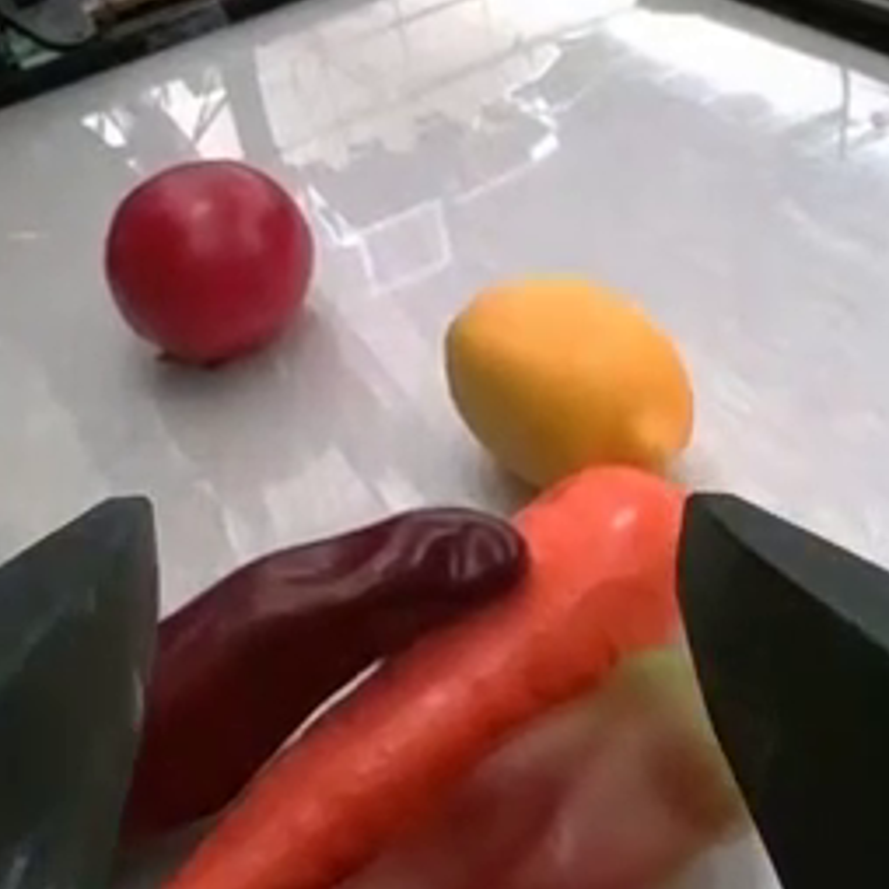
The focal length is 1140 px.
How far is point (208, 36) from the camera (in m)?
0.70
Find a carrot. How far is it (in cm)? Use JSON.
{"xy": [404, 701], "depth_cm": 22.8}
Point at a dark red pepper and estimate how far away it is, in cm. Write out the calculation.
Location: (302, 610)
Edges: (236, 570), (331, 695)
Size in pixels = √((331 − 236)² + (695 − 570)²) = 157 px
Real size ≈ 3.2 cm
Distance from the camera = focal length × real size ÷ size in pixels = 1140 × 3.2 ÷ 157 = 23.2 cm
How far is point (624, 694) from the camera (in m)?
0.21
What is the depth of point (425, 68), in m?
0.57
